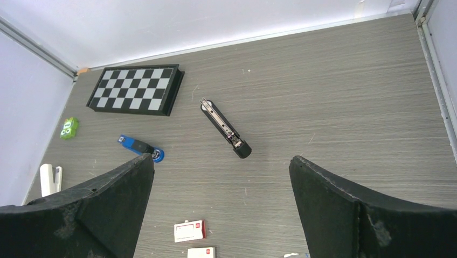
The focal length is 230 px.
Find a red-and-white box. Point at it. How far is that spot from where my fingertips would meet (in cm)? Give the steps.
Where the fingertips would meet: at (220, 160), depth ≈ 14.9 cm
Red-and-white box: at (189, 230), depth ≈ 49.8 cm
Forward = object depth - fingertip depth = 49.8 - 14.9 = 34.9 cm
Right of the fingertips ≈ -7.5 cm
Down from the fingertips ≈ 19.5 cm
Distance = sqrt(forward^2 + right^2 + down^2) = sqrt(34.9^2 + (-7.5)^2 + 19.5^2) = 40.7 cm
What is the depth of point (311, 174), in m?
0.11
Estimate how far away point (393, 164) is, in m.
0.44
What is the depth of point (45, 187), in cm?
66.6
